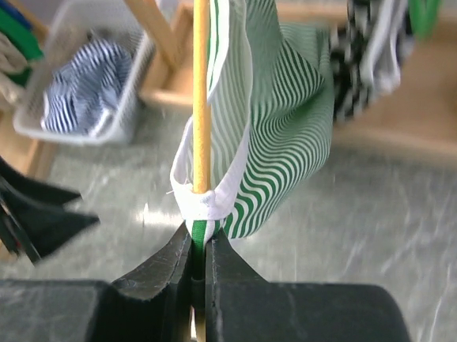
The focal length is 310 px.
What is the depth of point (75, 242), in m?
0.633
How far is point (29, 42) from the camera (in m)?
0.573
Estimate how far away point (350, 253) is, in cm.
47.2
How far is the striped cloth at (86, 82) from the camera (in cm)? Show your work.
Actual size ≈ 18.4 cm
Opposite edges: (69, 133), (102, 39)
Size in pixels = √((102 − 69)² + (133 − 39)²) = 100 px
Distance from the camera = focal length × actual size ÷ size in pixels = 310 × 18.4 ÷ 100 = 57.0 cm
